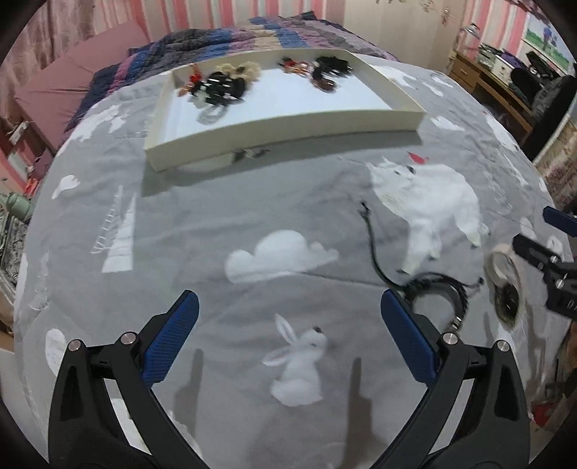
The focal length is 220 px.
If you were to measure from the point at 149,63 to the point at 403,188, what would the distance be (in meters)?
1.730

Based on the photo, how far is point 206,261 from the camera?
0.519 feet

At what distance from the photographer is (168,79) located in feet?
0.832

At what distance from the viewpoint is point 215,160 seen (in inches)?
8.08

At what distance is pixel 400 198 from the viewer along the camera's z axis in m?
0.189

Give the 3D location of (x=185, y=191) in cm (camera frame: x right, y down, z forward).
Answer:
(-9.5, -3.6, 18.8)

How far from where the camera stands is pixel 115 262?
0.153 metres

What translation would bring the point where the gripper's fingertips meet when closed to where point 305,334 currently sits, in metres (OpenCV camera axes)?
(0.012, 0.034, 0.005)

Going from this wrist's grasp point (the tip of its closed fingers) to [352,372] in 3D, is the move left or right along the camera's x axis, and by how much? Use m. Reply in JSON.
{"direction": "right", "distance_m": 0.043}

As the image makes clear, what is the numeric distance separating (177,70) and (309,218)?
0.353 meters

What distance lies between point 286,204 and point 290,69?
28.3 centimetres

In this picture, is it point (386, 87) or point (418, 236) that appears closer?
point (418, 236)

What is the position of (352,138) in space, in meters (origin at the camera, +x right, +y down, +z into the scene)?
(0.072, -0.103, 0.227)

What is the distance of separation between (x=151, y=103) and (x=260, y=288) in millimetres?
350

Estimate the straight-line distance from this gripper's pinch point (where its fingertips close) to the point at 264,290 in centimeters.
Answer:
2.6

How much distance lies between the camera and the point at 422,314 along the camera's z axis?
14.0cm

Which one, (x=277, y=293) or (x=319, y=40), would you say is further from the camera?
(x=319, y=40)

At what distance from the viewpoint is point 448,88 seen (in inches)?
14.23

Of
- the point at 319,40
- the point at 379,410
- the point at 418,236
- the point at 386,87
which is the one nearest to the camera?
the point at 379,410

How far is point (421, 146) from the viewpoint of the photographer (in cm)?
23.2

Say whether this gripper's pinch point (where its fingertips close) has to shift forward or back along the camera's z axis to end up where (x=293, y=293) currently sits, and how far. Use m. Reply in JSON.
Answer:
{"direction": "forward", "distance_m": 0.019}

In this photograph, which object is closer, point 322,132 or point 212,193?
point 212,193

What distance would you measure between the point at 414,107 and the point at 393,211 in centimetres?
17.5

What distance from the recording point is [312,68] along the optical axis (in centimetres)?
32.3

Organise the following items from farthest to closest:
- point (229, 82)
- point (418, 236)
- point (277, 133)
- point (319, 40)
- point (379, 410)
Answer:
point (319, 40) > point (229, 82) > point (277, 133) > point (418, 236) > point (379, 410)

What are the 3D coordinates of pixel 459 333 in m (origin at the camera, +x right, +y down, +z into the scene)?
(0.143, 0.086, 0.130)

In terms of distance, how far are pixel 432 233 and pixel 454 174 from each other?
11.0 centimetres
